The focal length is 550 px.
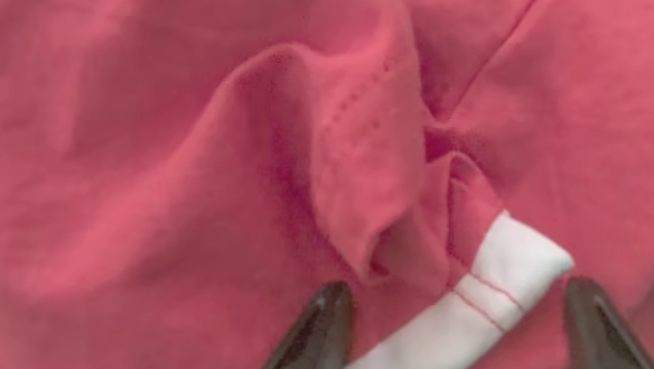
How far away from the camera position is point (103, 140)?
102mm

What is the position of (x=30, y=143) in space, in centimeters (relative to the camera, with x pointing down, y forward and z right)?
(-0.6, 10.3, -4.7)

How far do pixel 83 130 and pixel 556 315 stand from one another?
0.09m

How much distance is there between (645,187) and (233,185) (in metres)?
0.07

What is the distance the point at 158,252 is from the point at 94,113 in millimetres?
26

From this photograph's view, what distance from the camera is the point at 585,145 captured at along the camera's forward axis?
0.10m

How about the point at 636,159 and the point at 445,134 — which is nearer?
the point at 636,159

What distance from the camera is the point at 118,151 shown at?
0.334ft

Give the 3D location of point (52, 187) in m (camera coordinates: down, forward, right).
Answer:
(0.001, 0.101, -0.044)

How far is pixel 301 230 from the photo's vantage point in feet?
0.34

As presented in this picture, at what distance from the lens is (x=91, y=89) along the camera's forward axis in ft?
0.33

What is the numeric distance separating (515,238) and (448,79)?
3.5 cm

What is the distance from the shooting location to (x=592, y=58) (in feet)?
0.31

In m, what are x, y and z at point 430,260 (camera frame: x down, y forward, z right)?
(0.013, 0.092, 0.017)

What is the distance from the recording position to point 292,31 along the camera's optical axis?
0.10 m

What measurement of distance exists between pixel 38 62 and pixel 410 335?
0.254 feet

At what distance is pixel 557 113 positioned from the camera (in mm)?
100

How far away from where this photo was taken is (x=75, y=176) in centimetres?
10.1

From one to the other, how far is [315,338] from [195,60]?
0.163 feet
